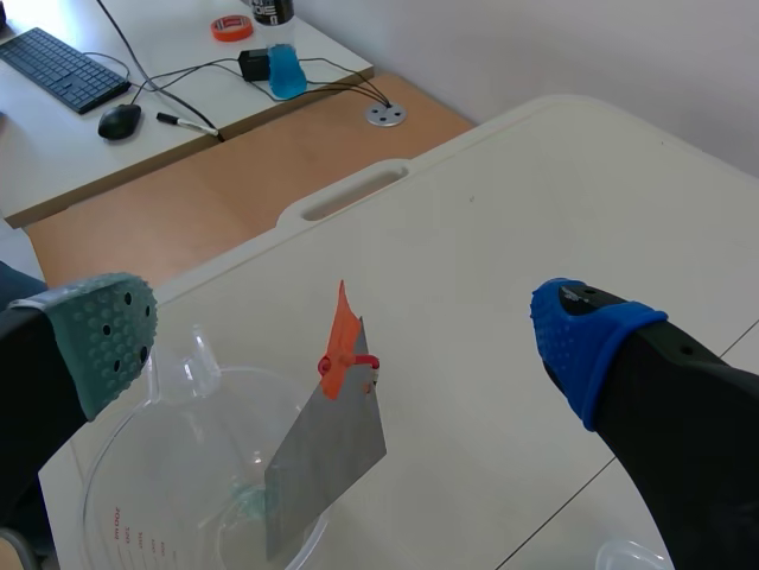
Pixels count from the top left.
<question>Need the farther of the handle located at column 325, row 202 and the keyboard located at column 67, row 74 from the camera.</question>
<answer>the keyboard</answer>
